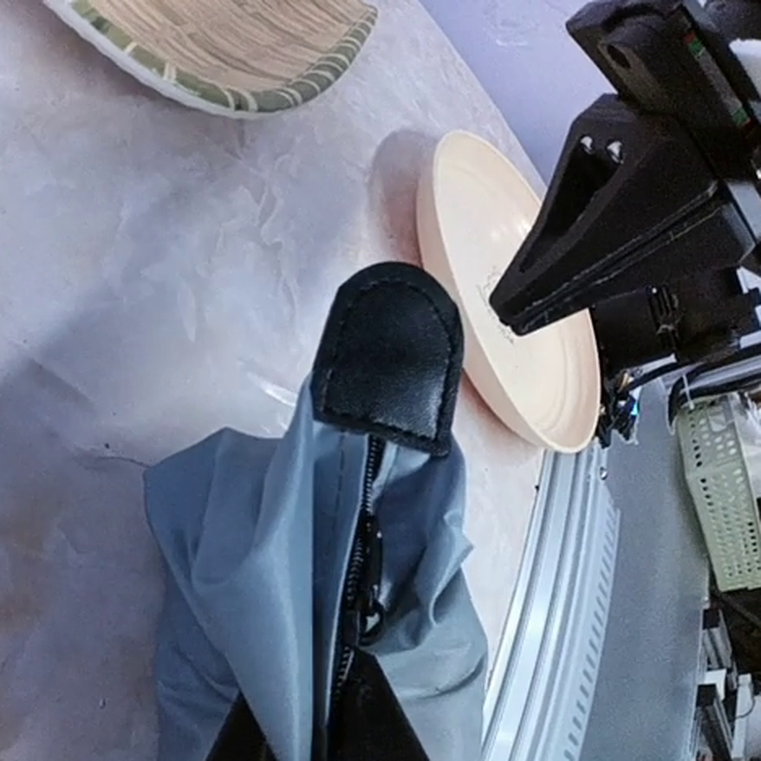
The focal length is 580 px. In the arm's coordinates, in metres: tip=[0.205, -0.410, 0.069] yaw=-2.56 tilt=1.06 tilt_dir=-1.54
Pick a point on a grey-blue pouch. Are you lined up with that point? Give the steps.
Grey-blue pouch: at (322, 641)
Going straight down, the gripper lands at: (158, 654)
Offset right in the picture ≈ -0.011 m, after correcting for the viewing angle (in raw pixels, the point is right of the landing spot)
Offset up in the picture ≈ 0.007 m
Picture right, in the arm's axes = (cos(yaw), sin(yaw)) = (cos(-2.56), sin(-2.56)) = (-0.836, -0.549)
Picture up, in the arm's axes = (-sin(yaw), cos(yaw)) = (0.549, -0.836)
Move = offset right × picture right + offset up × picture up = -0.011 × (-0.836, -0.549) + 0.007 × (0.549, -0.836) = (0.013, 0.000) m
New position = tip + move = (0.205, -0.410) + (0.013, 0.000) = (0.218, -0.410) m
Length of the move = √(0.013² + 0.000²) = 0.013 m
Lined up (within 0.02 m)? 0.013 < 0.02, so yes
